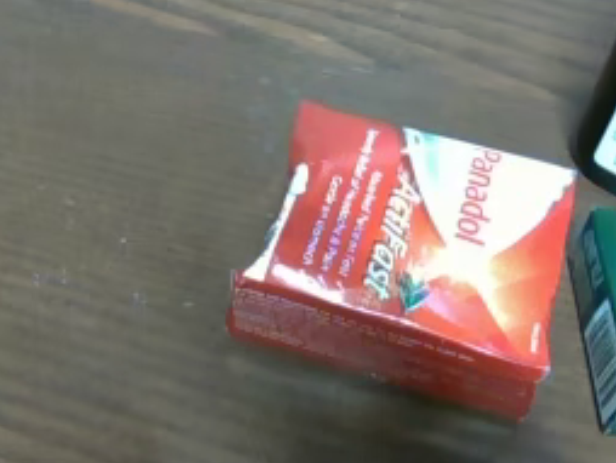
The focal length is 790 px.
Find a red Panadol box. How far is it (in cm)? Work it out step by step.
Location: (401, 279)
Edges: (278, 219), (551, 297)
Size in the image = √((551 - 278)² + (297 - 219)²) = 284 px
Physical size ≈ 7.5 cm
Distance = focal length × physical size / size in the image = 790 × 7.5 / 284 = 20.9 cm
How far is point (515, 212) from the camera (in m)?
0.220
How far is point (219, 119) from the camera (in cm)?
27.6
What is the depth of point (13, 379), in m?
0.215
